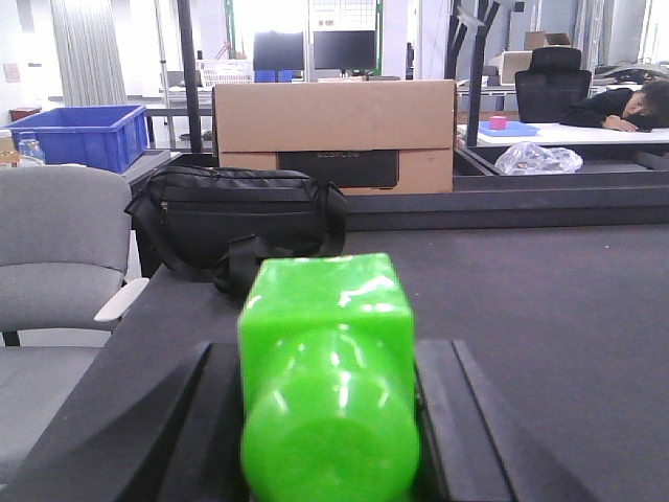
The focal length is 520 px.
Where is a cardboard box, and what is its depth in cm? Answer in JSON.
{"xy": [335, 136], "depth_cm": 95.9}
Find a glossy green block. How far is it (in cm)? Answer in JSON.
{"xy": [327, 355], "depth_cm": 8.3}
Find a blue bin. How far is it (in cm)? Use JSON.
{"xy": [78, 134], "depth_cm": 143.1}
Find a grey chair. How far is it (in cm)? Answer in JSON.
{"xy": [59, 246], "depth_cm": 121.7}
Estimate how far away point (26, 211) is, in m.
1.218
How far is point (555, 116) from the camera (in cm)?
288.9
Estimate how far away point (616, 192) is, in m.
0.977
